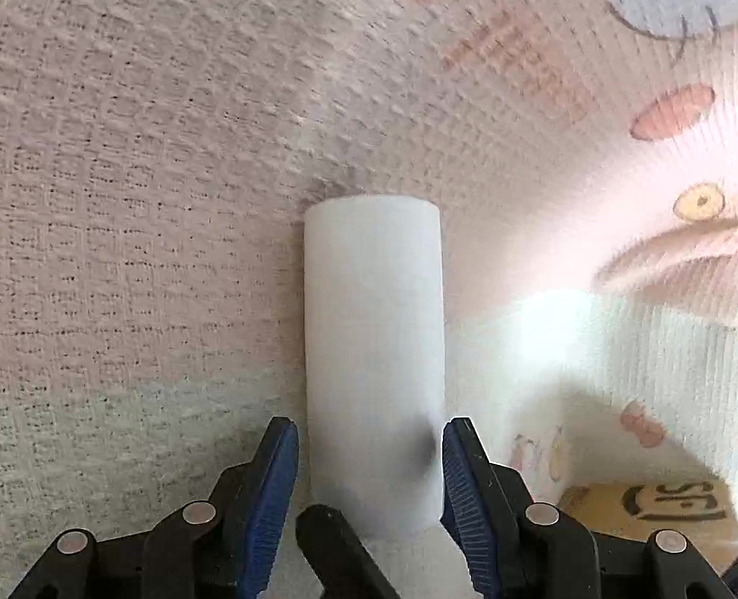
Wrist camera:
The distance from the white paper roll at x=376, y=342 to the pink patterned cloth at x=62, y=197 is 8.9 cm.
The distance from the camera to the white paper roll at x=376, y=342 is 12.0 cm.
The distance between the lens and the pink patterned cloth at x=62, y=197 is 8.3 cm.
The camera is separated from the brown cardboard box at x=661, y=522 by 29.9 cm.
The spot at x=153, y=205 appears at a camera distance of 10.3 cm.
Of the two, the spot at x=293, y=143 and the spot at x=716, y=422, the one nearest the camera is the spot at x=293, y=143.
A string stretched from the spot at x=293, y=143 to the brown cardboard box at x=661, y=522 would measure 41.5 cm.
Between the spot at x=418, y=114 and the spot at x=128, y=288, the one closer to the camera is the spot at x=128, y=288.
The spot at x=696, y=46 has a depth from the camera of 14.3 cm.
